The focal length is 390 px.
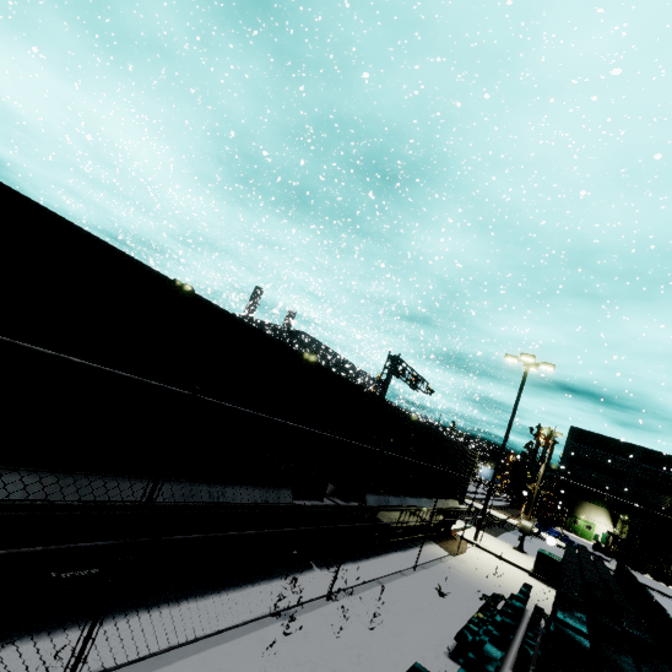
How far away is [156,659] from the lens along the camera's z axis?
4.55 metres

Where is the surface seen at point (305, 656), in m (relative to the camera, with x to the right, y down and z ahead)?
(-0.47, 4.79, 5.77)

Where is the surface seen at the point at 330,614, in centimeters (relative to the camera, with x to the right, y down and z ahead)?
(-13, 524, 727)

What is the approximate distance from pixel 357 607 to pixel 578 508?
64.5 metres

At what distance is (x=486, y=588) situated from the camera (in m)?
13.3

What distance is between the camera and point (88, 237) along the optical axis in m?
3.80

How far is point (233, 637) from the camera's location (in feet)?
18.1

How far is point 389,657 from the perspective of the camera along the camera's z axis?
670 cm

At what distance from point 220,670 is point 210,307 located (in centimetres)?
460

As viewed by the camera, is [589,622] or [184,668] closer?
[184,668]

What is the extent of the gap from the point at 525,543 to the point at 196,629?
30.2 metres

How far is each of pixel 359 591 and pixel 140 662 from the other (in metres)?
5.68

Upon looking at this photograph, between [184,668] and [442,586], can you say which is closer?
[184,668]

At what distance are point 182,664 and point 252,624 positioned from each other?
154 cm

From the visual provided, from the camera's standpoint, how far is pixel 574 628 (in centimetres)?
382

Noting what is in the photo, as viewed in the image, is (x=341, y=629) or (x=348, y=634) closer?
(x=341, y=629)

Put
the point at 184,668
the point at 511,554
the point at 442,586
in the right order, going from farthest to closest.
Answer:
1. the point at 511,554
2. the point at 442,586
3. the point at 184,668

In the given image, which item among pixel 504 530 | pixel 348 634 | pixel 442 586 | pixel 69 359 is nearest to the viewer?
pixel 69 359

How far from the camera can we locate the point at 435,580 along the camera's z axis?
38.9ft

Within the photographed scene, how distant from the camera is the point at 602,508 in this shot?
57.6 m

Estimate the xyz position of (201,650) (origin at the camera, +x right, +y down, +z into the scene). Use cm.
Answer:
(-177, 412, 499)

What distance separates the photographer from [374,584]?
9.61 metres

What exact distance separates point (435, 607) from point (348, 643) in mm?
4152
